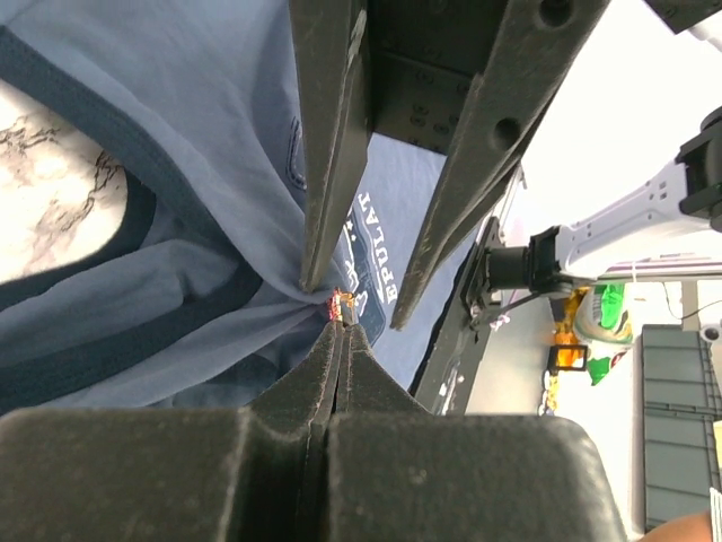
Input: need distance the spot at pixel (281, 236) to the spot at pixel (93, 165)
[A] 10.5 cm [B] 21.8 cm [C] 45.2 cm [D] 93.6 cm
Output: [A] 10.5 cm
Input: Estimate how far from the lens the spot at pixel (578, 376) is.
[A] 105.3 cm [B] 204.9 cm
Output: [A] 105.3 cm
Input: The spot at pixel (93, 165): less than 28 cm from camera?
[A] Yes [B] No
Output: [A] Yes
